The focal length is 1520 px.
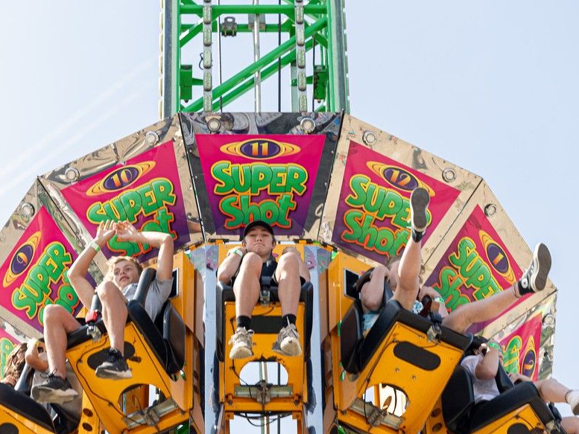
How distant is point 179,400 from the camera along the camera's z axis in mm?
12780

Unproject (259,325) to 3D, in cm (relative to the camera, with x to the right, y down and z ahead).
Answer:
(-24, 87, 1204)

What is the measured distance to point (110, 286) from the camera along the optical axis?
11990 millimetres

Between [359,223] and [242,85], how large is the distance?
3160 millimetres

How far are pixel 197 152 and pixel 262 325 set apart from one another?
2.82 metres

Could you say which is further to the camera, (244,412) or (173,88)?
(173,88)

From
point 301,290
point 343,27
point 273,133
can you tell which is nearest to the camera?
point 301,290

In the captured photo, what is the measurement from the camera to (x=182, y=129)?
14.4 meters

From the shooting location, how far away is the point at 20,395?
40.9 ft

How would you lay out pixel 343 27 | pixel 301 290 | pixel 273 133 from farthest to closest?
pixel 343 27 → pixel 273 133 → pixel 301 290

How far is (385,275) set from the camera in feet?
42.0

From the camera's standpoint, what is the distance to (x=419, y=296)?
1308 centimetres

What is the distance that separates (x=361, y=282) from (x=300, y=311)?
3.24 ft

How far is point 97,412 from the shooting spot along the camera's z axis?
1273 centimetres

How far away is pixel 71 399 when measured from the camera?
1183 centimetres

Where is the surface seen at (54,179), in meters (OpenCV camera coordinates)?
(-2.26, -0.36, 14.52)

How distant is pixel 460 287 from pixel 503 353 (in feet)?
2.59

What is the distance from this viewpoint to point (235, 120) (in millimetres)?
14406

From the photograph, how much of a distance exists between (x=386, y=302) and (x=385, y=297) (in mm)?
102

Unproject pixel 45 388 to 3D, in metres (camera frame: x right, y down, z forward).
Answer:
(-1.88, 1.33, 11.66)

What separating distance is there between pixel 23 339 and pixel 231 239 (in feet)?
7.38

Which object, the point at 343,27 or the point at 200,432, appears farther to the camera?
the point at 343,27

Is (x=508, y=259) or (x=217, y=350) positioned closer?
(x=217, y=350)
